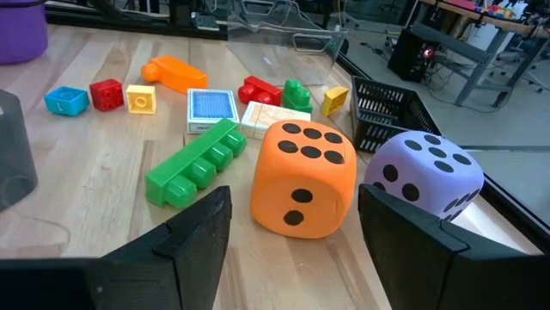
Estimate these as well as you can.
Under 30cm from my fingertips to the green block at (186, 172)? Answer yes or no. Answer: yes
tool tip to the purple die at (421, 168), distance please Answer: Something like 17.8cm.
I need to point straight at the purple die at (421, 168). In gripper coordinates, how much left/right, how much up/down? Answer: Aligning the claw with the purple die at (421, 168) in gripper coordinates takes 11.9cm to the right and 4.3cm down.
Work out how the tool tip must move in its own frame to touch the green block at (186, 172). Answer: Shift 9.5cm to the left, 5.7cm down and 14.8cm forward.
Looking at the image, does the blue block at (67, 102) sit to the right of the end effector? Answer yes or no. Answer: no
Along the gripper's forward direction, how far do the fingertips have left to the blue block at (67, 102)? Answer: I'd say 23.1cm.
